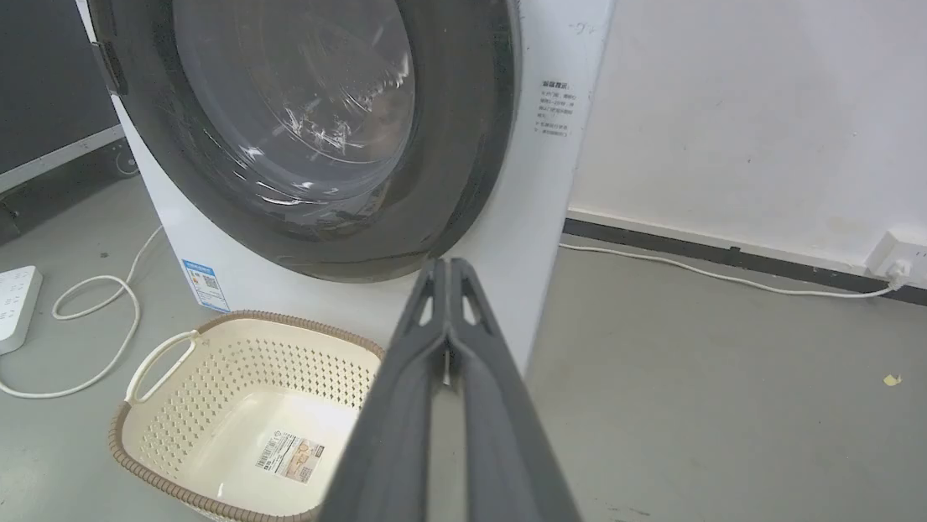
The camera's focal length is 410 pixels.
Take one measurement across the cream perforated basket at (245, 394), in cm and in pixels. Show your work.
Physical size ≈ 25.5 cm
Endpoints: (197, 510), (279, 314)
Size in the image = √((279 - 197)² + (510 - 314)²) = 212 px
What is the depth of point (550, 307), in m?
0.838
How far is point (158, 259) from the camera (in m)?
0.940
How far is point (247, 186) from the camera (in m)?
0.524
